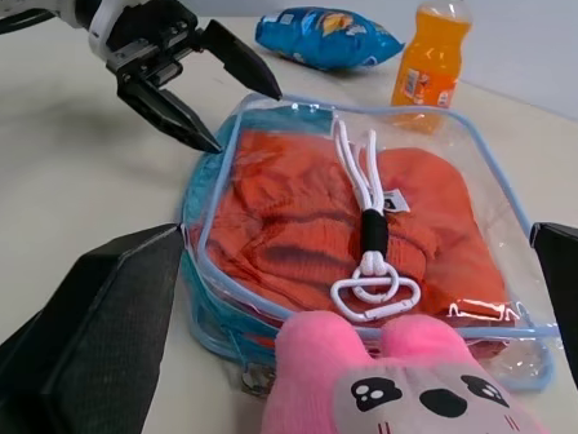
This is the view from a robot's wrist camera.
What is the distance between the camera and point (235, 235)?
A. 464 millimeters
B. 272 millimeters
B
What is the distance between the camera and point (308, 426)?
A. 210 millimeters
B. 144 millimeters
B
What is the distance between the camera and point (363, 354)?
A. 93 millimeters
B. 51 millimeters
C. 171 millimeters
C
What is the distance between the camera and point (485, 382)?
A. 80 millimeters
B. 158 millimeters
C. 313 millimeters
B
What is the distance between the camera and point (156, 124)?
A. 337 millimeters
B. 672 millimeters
A
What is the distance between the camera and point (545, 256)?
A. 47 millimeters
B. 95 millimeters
B
